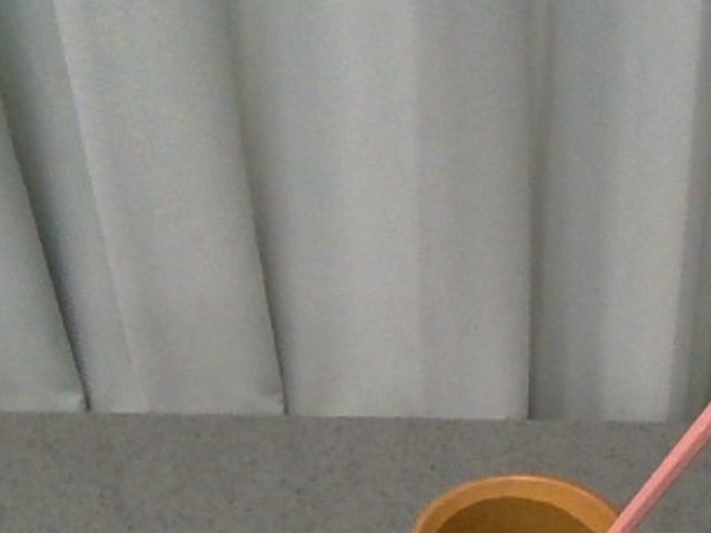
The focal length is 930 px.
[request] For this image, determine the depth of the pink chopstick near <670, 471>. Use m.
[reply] The depth is 0.303 m.
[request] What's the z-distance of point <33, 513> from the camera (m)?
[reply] Around 0.582 m.
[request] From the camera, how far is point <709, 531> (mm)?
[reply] It's roughly 509 mm from the lens.
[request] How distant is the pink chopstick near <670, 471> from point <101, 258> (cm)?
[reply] 44.2 cm
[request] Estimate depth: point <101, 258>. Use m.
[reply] Looks like 0.645 m.
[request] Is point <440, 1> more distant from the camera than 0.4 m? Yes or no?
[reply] Yes
